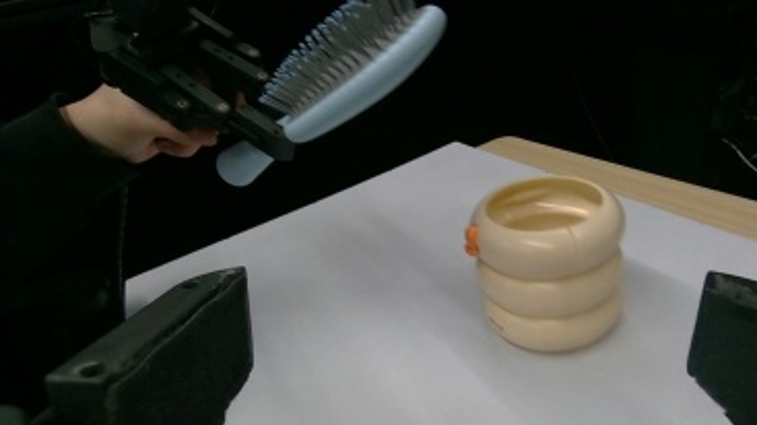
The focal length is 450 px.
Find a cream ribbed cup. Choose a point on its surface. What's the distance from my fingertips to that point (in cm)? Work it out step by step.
Where the fingertips would meet: pixel (459, 273), depth: about 11.2 cm
Cream ribbed cup: pixel (527, 265), depth: about 27.8 cm
Ahead = object depth - fingertip depth = 27.8 - 11.2 = 16.6 cm
Right of the fingertips: about 5.5 cm
Down from the fingertips: about 0.4 cm
Straight-line distance = sqrt(ahead^2 + right^2 + down^2) = sqrt(16.6^2 + 5.5^2 + 0.4^2) = 17.5 cm
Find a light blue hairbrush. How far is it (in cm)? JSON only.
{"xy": [372, 42], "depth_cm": 21.3}
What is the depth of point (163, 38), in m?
0.280
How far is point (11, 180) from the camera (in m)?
0.315
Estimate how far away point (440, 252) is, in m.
0.459
